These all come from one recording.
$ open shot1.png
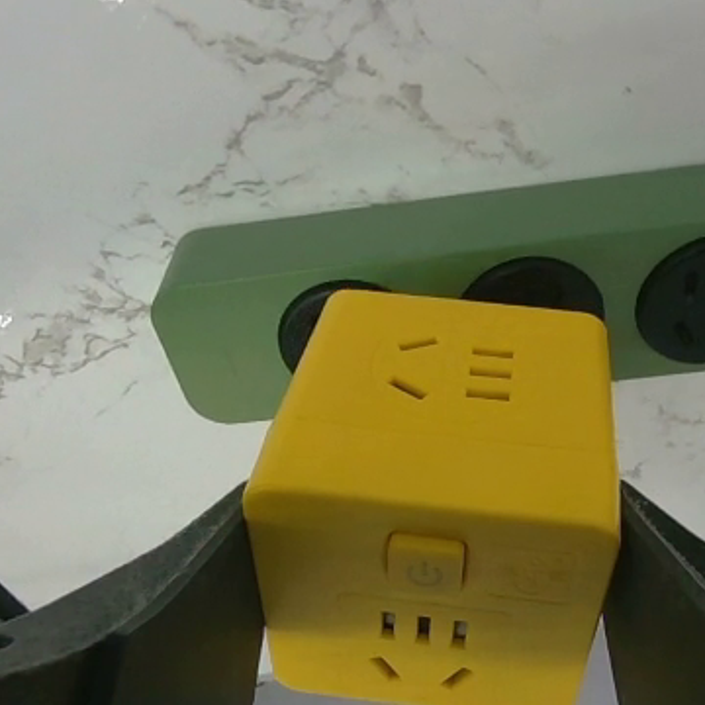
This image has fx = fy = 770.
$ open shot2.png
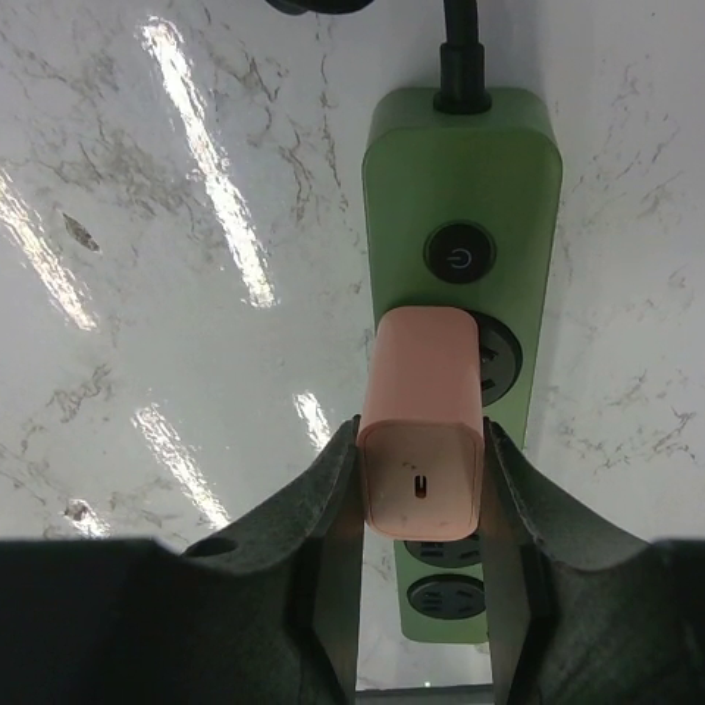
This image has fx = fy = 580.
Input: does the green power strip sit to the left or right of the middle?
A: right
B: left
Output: A
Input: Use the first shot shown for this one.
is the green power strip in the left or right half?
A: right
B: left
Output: B
